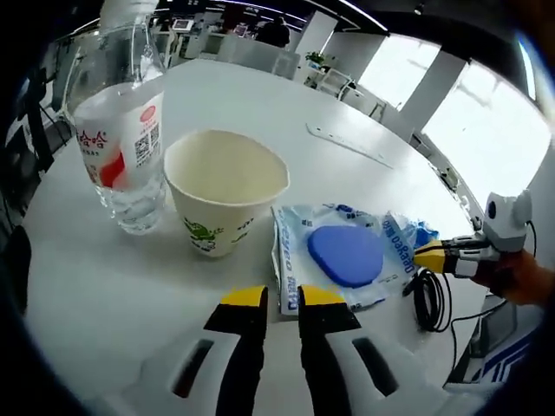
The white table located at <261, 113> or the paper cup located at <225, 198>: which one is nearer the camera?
the paper cup
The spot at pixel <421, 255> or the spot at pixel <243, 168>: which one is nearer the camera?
the spot at pixel <243, 168>
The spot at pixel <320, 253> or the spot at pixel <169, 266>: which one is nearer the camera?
the spot at pixel <169, 266>
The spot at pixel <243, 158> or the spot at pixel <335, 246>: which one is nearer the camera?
the spot at pixel <243, 158>
